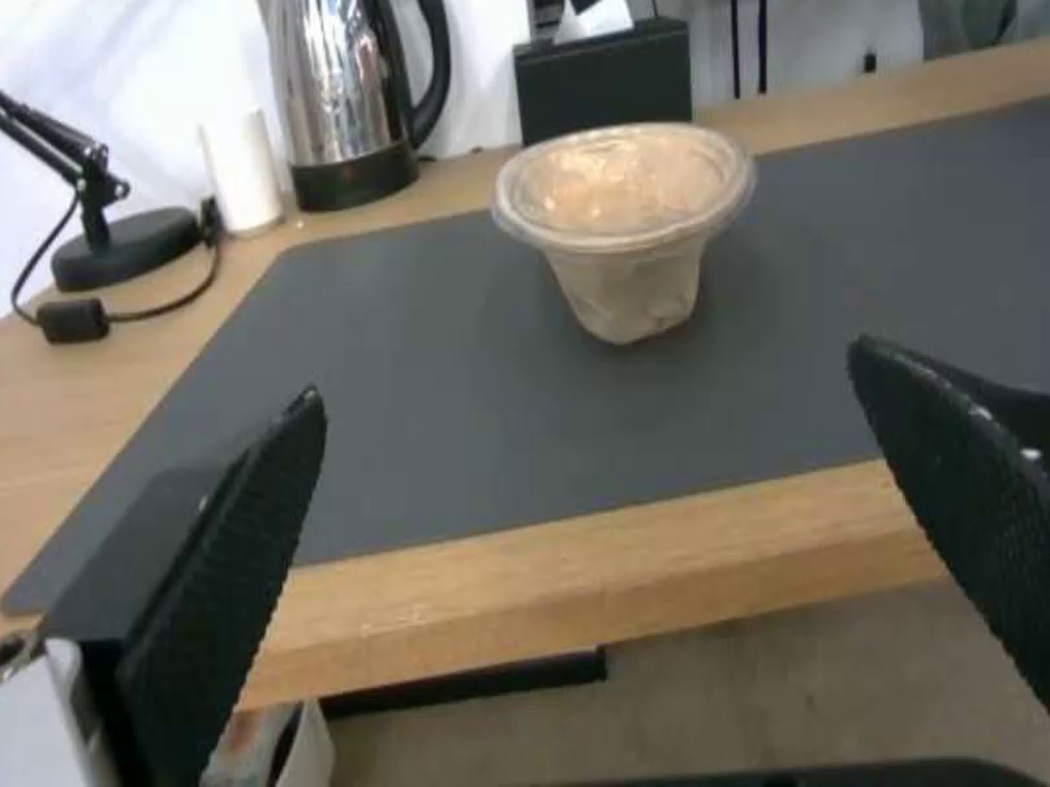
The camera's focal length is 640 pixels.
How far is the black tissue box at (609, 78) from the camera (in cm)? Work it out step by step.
True size ≈ 19.7 cm
Edges: (518, 93), (689, 66)
Size in the image = sqrt((689 - 518)^2 + (93 - 66)^2) = 173 px
Distance from the camera = focal length * true size / size in the image = 640 * 19.7 / 173 = 72.9 cm
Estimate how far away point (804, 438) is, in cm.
26.9
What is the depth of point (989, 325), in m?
0.310
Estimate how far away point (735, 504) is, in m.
0.248
